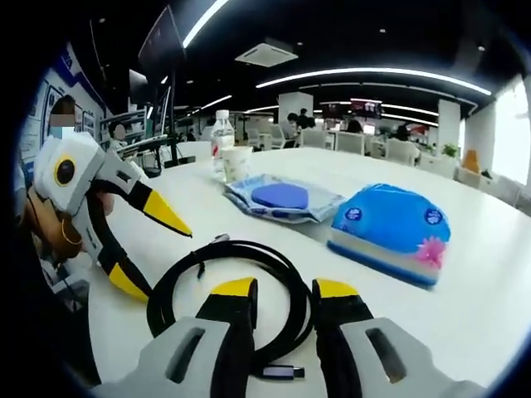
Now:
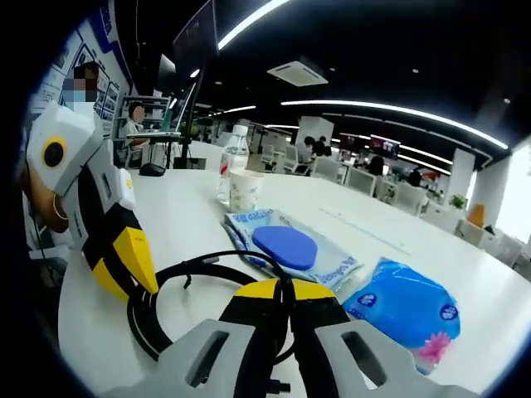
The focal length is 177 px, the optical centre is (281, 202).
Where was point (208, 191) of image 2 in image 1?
[205, 173]
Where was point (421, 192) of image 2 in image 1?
[411, 145]
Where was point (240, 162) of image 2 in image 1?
[228, 140]
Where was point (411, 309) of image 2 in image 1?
[397, 216]
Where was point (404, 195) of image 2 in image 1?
[394, 150]
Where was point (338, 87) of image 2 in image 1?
[310, 59]
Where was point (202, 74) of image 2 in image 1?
[173, 77]
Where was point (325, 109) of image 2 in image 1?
[301, 83]
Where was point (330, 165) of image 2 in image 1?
[317, 135]
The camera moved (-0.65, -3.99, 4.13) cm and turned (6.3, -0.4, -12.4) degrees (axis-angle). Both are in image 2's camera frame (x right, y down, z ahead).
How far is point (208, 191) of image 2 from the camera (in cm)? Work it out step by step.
Same point in image 1: (205, 173)
Lens distortion: too large to triangulate
Estimated depth ≈ 44.5 cm
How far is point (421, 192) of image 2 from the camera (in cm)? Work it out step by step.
Same point in image 1: (411, 145)
Lens distortion: too large to triangulate
Estimated depth ≈ 213.8 cm
